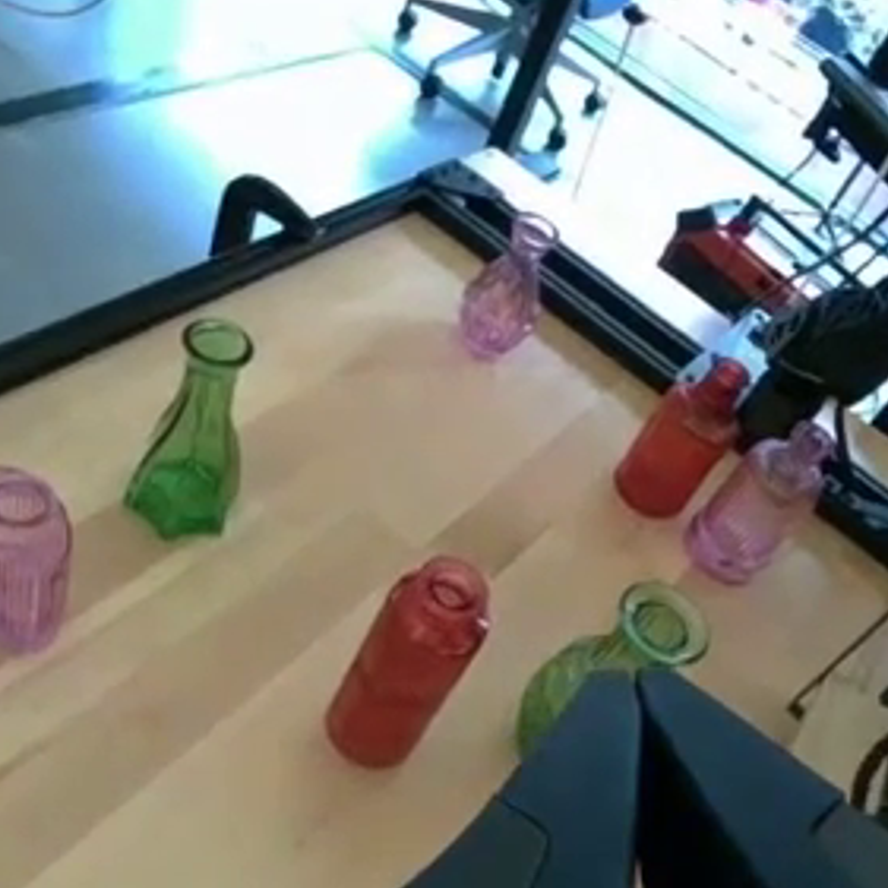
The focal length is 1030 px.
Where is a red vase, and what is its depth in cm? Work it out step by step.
Position in the image: (428, 633)
Edges: (367, 635), (450, 687)
Span in pixels = √((450 − 367)² + (687 − 635)²) = 98 px
True span ≈ 4.7 cm
Distance from the camera = focal length × true span / span in pixels = 1030 × 4.7 / 98 = 49.4 cm
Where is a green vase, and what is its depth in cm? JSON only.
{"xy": [658, 636], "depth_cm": 52.4}
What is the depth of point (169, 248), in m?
2.050
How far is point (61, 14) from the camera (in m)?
2.433
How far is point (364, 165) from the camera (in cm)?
253.6
